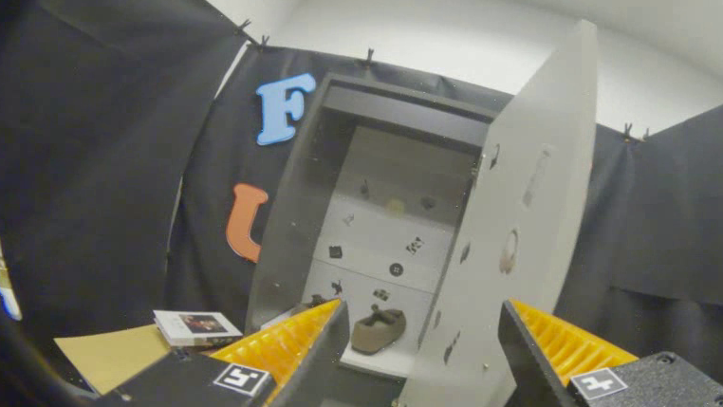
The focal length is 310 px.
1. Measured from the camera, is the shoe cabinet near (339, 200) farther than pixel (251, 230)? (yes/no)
No
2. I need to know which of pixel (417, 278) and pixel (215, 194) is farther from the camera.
Pixel (215, 194)
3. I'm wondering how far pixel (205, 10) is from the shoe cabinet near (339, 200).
Approx. 1.122 m
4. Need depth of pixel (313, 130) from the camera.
Approx. 0.622 m
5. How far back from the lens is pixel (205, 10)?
Approx. 0.911 m
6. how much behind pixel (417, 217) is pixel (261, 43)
Approx. 0.506 m
